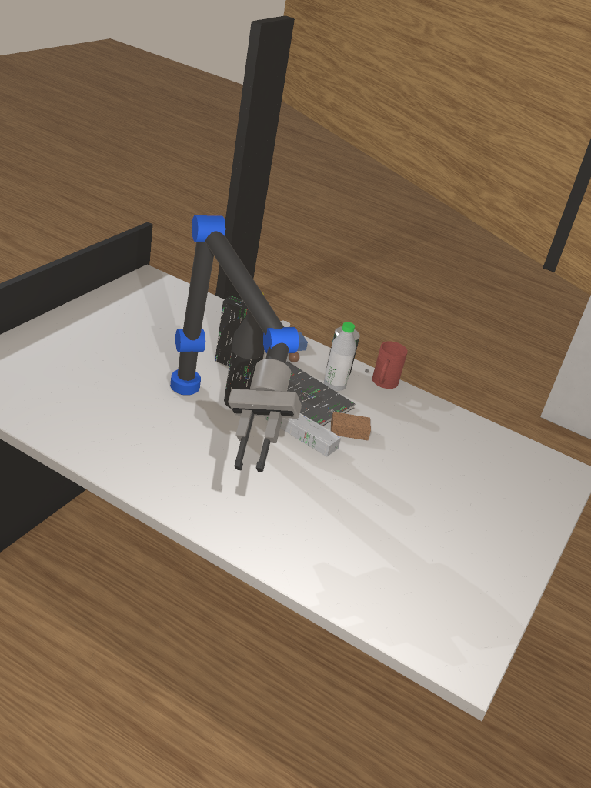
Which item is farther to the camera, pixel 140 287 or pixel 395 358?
pixel 140 287

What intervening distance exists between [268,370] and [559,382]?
217.2cm

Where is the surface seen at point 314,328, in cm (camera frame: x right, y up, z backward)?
(8.7, 30.1, -393.9)

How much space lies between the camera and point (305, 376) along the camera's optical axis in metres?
2.19

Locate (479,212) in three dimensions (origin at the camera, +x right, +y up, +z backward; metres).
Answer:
(1.156, 1.136, -5.332)

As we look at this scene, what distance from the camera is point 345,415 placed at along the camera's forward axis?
2.04 meters

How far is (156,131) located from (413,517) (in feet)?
15.03

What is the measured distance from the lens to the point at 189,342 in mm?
1976

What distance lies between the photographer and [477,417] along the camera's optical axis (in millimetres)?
2191

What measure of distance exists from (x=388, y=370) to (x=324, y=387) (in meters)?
0.18

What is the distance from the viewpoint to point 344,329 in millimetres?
2100

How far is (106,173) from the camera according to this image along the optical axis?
5.02 metres

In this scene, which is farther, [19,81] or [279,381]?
[19,81]

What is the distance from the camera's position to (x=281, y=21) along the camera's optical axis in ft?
10.80

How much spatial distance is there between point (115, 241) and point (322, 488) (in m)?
1.00

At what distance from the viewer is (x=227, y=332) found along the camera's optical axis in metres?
2.14

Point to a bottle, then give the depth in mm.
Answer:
(341,358), 2126 mm

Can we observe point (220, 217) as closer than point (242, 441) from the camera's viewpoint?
No

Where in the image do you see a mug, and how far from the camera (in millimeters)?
(389, 365), 2189 millimeters
